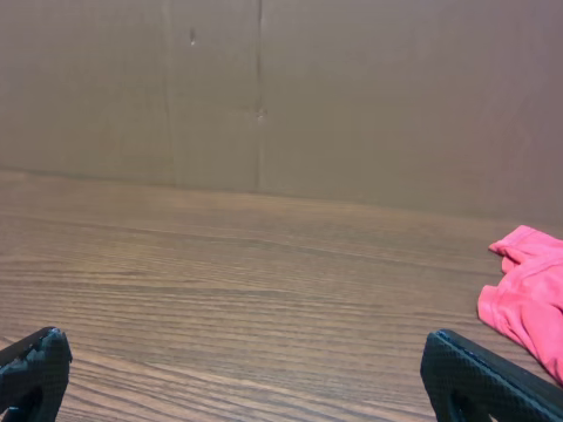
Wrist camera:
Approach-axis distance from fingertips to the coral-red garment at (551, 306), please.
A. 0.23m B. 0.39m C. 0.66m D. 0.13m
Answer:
A.
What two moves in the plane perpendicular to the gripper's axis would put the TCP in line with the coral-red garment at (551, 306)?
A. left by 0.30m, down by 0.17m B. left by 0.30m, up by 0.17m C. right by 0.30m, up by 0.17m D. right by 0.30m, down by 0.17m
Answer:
D.
